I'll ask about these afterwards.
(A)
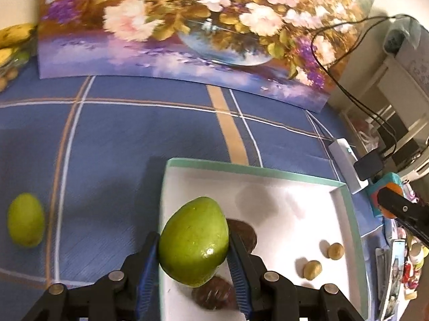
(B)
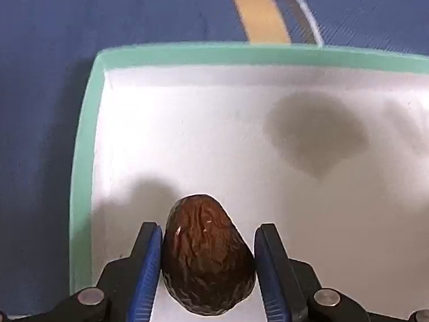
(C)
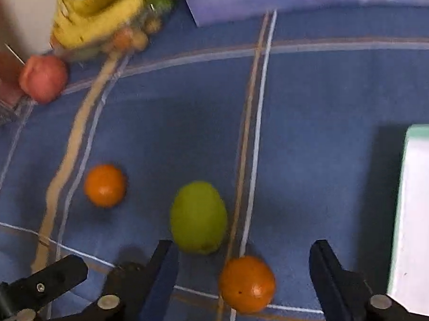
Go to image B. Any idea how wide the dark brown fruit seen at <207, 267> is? about 1.2 inches
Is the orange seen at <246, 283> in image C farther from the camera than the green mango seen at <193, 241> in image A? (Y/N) Y
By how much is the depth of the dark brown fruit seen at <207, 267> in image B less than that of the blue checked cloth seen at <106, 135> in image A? 4.6 inches
